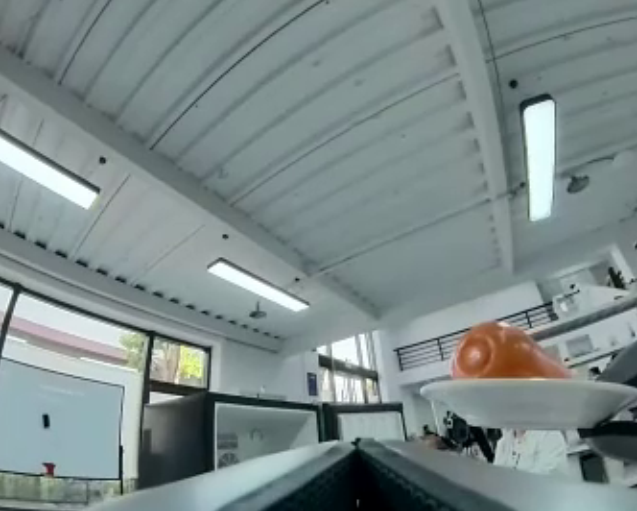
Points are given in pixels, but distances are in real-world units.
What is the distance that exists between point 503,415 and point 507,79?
216.1 cm

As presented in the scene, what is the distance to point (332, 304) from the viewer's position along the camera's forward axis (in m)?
3.918

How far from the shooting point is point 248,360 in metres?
4.330

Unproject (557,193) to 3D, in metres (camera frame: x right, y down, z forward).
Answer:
(2.289, -0.693, 2.296)

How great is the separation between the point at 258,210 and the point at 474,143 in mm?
1759

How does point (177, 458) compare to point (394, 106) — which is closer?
point (177, 458)

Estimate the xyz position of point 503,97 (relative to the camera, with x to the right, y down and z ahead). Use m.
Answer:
(1.184, -1.099, 1.619)

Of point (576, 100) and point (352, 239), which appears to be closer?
point (576, 100)

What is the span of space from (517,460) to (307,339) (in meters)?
3.718

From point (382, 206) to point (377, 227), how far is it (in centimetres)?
28.4

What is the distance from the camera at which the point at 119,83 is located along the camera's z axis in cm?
145.4

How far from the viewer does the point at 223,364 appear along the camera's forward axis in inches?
156.11

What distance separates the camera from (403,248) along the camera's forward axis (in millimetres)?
2969

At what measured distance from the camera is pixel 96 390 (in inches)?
85.65

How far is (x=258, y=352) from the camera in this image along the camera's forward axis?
4.540 metres

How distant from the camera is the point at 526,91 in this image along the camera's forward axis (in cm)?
156.1

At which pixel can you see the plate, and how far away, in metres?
(530, 400), 0.094 metres

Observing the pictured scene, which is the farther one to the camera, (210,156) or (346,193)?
(346,193)
